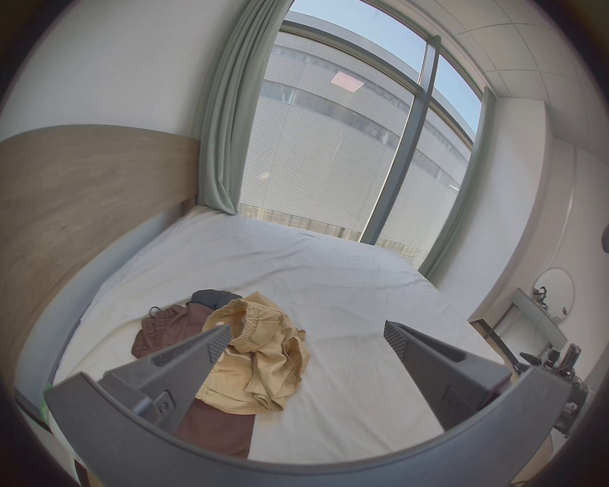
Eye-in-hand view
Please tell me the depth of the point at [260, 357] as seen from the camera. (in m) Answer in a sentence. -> From the lens, the point at [260, 357] is about 0.321 m away.
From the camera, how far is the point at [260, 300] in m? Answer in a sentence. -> Along the camera's viewing axis, the point at [260, 300] is 0.459 m out.
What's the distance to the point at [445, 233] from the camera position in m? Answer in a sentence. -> From the lens, the point at [445, 233] is about 1.580 m away.
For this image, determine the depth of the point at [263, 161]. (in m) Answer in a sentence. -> Seen from the camera, the point at [263, 161] lies at a depth of 1.184 m.
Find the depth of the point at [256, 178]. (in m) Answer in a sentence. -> The camera is separated from the point at [256, 178] by 1.228 m.
